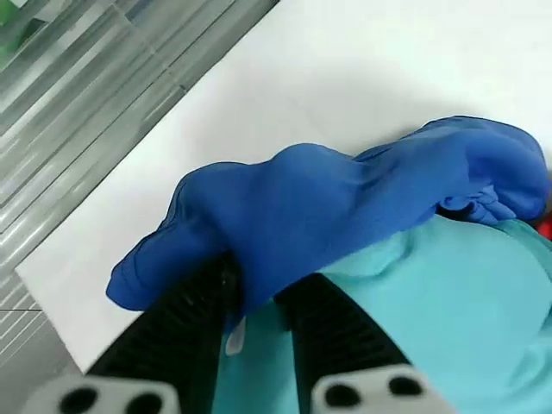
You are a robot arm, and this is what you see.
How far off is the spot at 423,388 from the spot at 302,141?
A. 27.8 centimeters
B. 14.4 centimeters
A.
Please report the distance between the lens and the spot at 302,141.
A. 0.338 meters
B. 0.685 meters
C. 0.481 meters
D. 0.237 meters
A.
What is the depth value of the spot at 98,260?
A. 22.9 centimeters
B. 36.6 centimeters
B.
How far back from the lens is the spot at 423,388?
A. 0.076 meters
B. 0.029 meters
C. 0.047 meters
A.
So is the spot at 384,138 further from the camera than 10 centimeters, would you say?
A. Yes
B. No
A.
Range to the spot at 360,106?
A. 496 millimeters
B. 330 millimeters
B.
